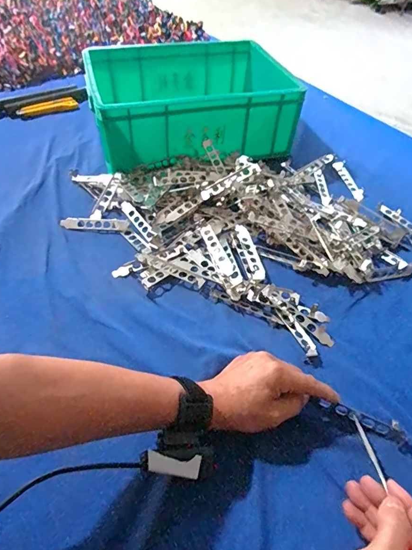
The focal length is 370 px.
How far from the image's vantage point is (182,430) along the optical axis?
371 millimetres

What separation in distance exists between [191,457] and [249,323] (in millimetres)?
202

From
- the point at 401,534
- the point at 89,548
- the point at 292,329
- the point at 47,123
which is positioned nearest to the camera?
the point at 401,534

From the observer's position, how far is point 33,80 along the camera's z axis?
1093 mm

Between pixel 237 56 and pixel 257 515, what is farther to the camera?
pixel 237 56

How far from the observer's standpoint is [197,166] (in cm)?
69.8

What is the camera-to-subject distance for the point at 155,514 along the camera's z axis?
0.36 metres

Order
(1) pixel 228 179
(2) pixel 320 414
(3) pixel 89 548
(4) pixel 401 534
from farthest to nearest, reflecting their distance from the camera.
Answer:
1. (1) pixel 228 179
2. (2) pixel 320 414
3. (3) pixel 89 548
4. (4) pixel 401 534

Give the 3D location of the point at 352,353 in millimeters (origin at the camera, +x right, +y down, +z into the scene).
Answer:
(193, 103, 493)

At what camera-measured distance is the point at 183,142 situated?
74.7 centimetres

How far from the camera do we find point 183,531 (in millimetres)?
358

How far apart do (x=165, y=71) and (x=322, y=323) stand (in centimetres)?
73.4

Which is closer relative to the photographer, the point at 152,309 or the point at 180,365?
the point at 180,365

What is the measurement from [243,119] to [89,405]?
2.059ft

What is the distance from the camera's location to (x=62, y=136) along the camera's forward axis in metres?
0.87

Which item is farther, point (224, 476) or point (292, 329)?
point (292, 329)

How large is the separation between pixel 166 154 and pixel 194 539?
63.9cm

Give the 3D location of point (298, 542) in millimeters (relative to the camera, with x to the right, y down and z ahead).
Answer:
(86, 249, 348)

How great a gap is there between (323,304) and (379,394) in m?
0.14

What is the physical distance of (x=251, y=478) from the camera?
0.38 meters

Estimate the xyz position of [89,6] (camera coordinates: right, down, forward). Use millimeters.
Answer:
(-484, -1116, 1560)

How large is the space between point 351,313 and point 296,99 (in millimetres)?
451

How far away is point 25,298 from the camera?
53.6cm
